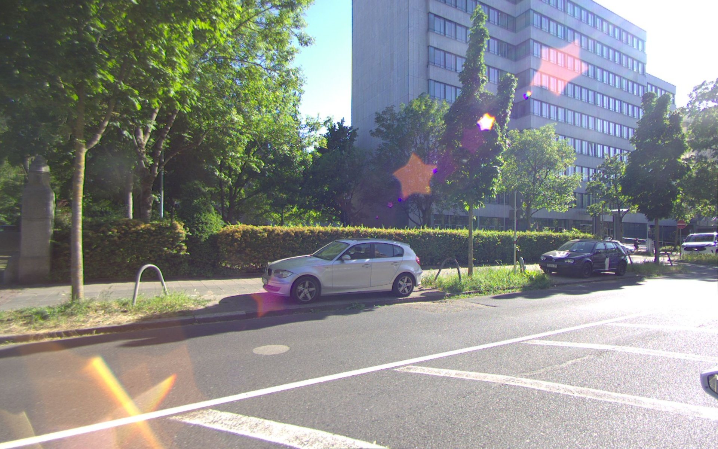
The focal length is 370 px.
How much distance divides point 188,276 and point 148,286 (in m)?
1.43

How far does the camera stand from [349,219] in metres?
44.3

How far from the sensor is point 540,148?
29027 mm

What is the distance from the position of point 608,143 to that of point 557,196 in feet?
118

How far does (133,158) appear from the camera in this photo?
546 inches

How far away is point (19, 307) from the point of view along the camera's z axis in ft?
24.5

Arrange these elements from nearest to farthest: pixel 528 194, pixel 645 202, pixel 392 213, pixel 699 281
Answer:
pixel 699 281
pixel 645 202
pixel 528 194
pixel 392 213

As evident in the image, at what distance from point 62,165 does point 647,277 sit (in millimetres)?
24162

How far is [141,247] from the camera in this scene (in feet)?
35.1

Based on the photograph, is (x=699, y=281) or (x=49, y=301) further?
(x=699, y=281)

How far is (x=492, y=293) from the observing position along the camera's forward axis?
414 inches

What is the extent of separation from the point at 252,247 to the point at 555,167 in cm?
2598

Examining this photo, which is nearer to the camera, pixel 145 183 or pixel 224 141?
pixel 145 183

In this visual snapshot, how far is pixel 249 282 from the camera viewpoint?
11186 mm

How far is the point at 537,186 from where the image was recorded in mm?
32381

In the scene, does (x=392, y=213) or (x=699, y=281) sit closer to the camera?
(x=699, y=281)

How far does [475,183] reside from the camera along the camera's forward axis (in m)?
11.2

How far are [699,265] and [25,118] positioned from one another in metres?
31.9

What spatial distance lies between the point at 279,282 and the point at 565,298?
7053mm

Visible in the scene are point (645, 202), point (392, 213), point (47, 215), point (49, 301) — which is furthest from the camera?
point (392, 213)

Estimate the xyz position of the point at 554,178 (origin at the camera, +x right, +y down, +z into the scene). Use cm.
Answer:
(1732, -423, 3305)

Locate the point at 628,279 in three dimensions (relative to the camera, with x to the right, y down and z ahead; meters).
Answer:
(9.93, 1.88, 13.71)

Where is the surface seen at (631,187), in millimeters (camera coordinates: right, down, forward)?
(13222, -1870, 18080)
